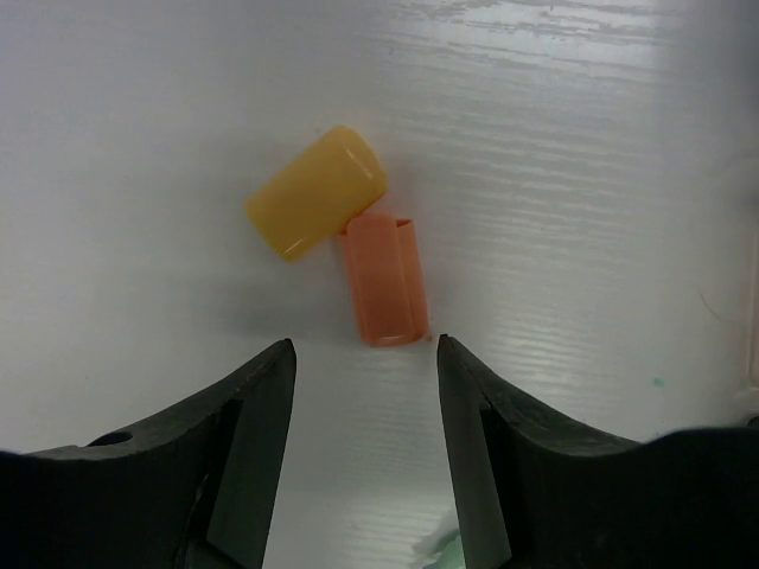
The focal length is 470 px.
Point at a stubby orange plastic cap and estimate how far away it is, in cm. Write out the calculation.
Position in the image: (306, 204)
Edges: (265, 239), (370, 150)
Size in pixels = √((370 − 265)² + (239 − 150)²) = 138 px
Real size ≈ 4.1 cm
Depth = focal length × real size / size in pixels = 470 × 4.1 / 138 = 14.0 cm
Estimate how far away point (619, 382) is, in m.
0.17
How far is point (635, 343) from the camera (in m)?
0.16
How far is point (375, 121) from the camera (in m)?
0.14
